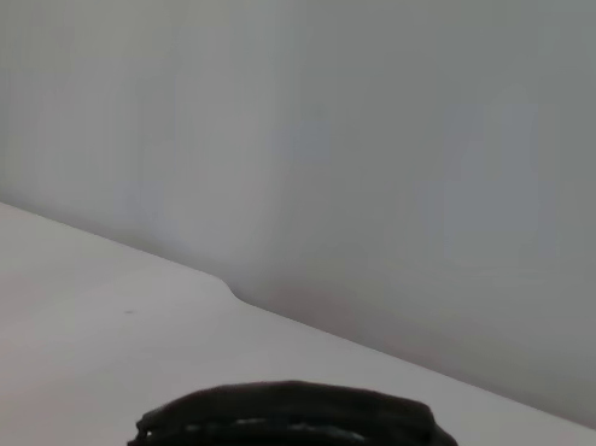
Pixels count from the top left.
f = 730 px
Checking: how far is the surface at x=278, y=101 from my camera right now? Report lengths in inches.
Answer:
Around 22.8 inches.
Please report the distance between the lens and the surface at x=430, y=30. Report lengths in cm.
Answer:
Around 48.6 centimetres.
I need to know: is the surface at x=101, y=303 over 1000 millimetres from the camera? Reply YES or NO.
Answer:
NO.
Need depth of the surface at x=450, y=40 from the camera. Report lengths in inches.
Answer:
Around 18.8 inches.
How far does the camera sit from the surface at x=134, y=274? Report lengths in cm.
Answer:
Around 65.2 centimetres.
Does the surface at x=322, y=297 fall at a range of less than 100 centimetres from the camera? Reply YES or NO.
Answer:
YES.
